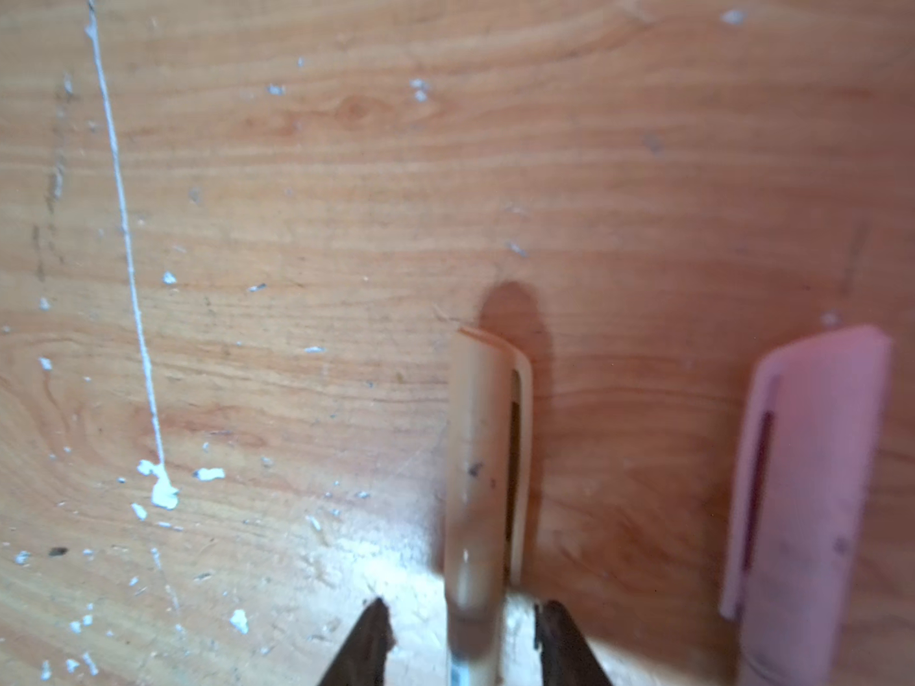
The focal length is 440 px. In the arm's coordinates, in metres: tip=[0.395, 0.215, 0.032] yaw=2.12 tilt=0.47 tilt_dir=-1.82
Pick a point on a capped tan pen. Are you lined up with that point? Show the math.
Capped tan pen: at (475, 526)
Spot straight below the gripper: (461, 621)
Offset right in the picture ≈ 0.004 m
Offset up in the picture ≈ 0.021 m
Picture right, in the arm's axes = (cos(yaw), sin(yaw)) = (cos(2.12), sin(2.12)) = (-0.522, 0.853)
Picture up, in the arm's axes = (-sin(yaw), cos(yaw)) = (-0.853, -0.522)
Move = offset right × picture right + offset up × picture up = 0.004 × (-0.522, 0.853) + 0.021 × (-0.853, -0.522) = (-0.020, -0.008) m
Goal = tip + move = (0.395, 0.215) + (-0.020, -0.008) = (0.375, 0.207) m
Length of the move = √((-0.020)² + (-0.008)²) = 0.022 m
Lined up (within 0.02 m)? 0.022 ≥ 0.02, so no
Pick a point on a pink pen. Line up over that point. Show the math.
Pink pen: at (800, 505)
Spot straight below the gripper: (461, 621)
Offset right in the picture ≈ 0.060 m
Offset up in the picture ≈ 0.033 m
Picture right, in the arm's axes = (cos(yaw), sin(yaw)) = (cos(2.12), sin(2.12)) = (-0.522, 0.853)
Picture up, in the arm's axes = (-sin(yaw), cos(yaw)) = (-0.853, -0.522)
Move = offset right × picture right + offset up × picture up = 0.060 × (-0.522, 0.853) + 0.033 × (-0.853, -0.522) = (-0.059, 0.034) m
Goal = tip + move = (0.395, 0.215) + (-0.059, 0.034) = (0.336, 0.249) m
Length of the move = √((-0.059)² + 0.034²) = 0.068 m
Lined up already (within 0.02 m)? 0.068 ≥ 0.02, so no
